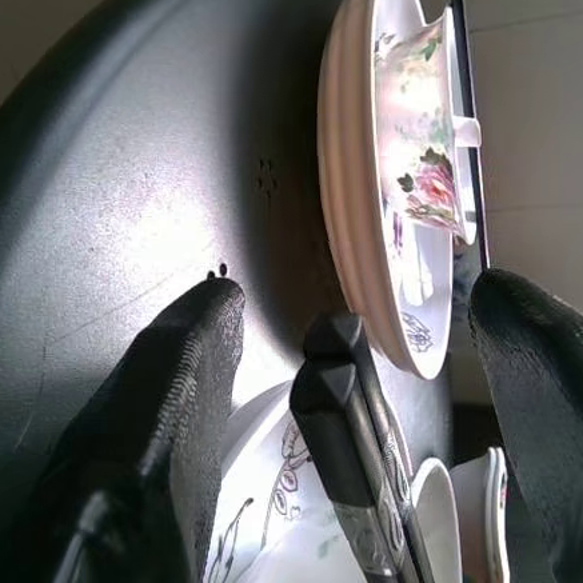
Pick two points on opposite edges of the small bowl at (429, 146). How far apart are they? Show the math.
True size ~ 10.9 cm
Edges: (419, 29), (436, 227)
Size in the image = sqrt((436 - 419)**2 + (227 - 29)**2) = 199 px
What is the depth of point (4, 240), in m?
0.104
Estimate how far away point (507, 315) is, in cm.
8.6
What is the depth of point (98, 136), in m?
0.128
